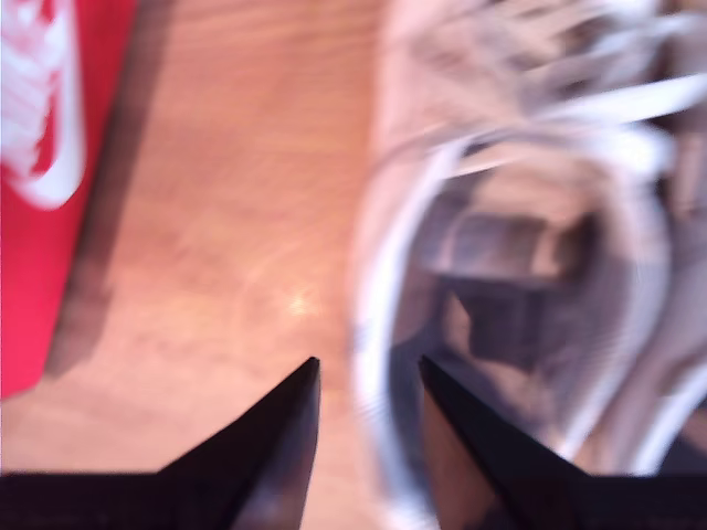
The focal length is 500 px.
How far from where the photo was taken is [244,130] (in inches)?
9.43

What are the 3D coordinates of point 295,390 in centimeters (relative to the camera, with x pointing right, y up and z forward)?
(-1.4, -2.7, 10.8)

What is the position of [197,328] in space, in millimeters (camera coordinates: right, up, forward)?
(-81, -32, 251)

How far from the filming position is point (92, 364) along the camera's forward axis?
0.264 meters

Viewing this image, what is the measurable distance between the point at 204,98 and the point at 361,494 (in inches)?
8.12

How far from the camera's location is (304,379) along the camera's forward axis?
0.377ft

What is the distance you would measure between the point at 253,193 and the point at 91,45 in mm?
90

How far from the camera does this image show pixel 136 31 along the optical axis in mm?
245

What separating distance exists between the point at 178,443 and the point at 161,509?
22.9 cm

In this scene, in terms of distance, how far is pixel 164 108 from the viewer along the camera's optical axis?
9.68 inches

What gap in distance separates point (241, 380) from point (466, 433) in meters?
0.178

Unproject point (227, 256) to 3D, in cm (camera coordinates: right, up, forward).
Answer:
(-6.5, 0.4, 24.4)

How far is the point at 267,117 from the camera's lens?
0.778 ft

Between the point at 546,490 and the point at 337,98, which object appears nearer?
the point at 546,490

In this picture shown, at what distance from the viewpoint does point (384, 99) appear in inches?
8.73

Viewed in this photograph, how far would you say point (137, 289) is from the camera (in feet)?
0.836

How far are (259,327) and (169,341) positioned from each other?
4.8 cm

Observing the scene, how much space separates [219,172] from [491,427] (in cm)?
19.1

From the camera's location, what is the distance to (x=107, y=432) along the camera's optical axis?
0.874ft

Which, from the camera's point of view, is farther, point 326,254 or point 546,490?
point 326,254

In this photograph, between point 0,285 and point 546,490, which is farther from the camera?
point 0,285
